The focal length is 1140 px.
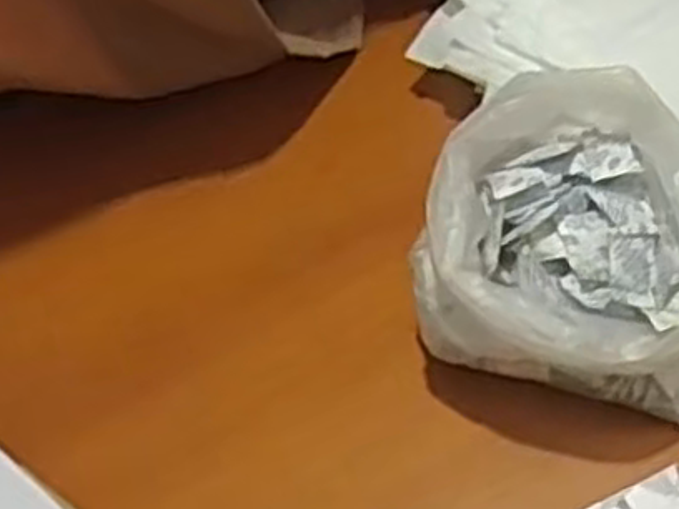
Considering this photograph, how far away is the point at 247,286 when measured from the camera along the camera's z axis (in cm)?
69.9

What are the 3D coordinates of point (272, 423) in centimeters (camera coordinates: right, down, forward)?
(-3.4, 9.2, 64.8)

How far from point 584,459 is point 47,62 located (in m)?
0.393

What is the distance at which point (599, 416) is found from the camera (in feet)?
1.958

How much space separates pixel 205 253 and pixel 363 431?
15.8 cm

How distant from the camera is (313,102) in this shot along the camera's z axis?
757 mm

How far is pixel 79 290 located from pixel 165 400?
9.3 cm

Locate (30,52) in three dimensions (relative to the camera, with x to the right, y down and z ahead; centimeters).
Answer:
(-17.3, -11.8, 71.7)

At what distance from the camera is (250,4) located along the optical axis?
0.675 meters

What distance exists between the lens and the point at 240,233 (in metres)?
0.720

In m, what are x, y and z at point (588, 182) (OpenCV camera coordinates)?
(0.130, -0.038, 0.587)

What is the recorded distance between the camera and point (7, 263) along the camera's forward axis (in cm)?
73.6

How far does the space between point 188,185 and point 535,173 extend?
252 millimetres

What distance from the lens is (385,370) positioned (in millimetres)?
649

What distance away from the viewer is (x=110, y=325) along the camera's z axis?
69.4cm

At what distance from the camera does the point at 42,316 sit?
27.61 inches
